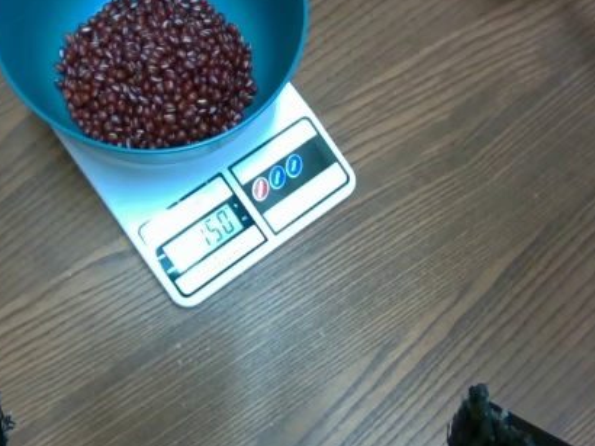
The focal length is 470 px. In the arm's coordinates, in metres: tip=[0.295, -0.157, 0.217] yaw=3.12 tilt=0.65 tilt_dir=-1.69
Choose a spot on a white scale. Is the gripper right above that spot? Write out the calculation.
White scale: at (209, 209)
Spot straight below the gripper: (209, 368)
Gap right in the image ≈ -0.002 m
Gap up in the image ≈ 0.104 m
Image right, in the arm's axes = (cos(yaw), sin(yaw)) = (cos(3.12), sin(3.12)) = (-1.000, 0.022)
Image up, in the arm's axes = (-sin(yaw), cos(yaw)) = (-0.022, -1.000)
Move = gap right × image right + gap up × image up = -0.002 × (-1.000, 0.022) + 0.104 × (-0.022, -1.000) = (0.000, -0.104) m
Target = tip + move = (0.295, -0.157) + (0.000, -0.104) = (0.295, -0.261) m
Distance to move = √(0.000² + (-0.104)²) = 0.104 m
Lined up (within 0.02 m)? 0.104 ≥ 0.02, so no
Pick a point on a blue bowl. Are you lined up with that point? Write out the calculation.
Blue bowl: at (32, 16)
Spot straight below the gripper: (209, 368)
Gap right in the image ≈ -0.106 m
Gap up in the image ≈ 0.201 m
Image right, in the arm's axes = (cos(yaw), sin(yaw)) = (cos(3.12), sin(3.12)) = (-1.000, 0.022)
Image up, in the arm's axes = (-sin(yaw), cos(yaw)) = (-0.022, -1.000)
Move = gap right × image right + gap up × image up = -0.106 × (-1.000, 0.022) + 0.201 × (-0.022, -1.000) = (0.102, -0.203) m
Target = tip + move = (0.295, -0.157) + (0.102, -0.203) = (0.397, -0.360) m
Distance to move = √(0.102² + (-0.203)²) = 0.227 m
Lined up (within 0.02 m)? 0.227 ≥ 0.02, so no
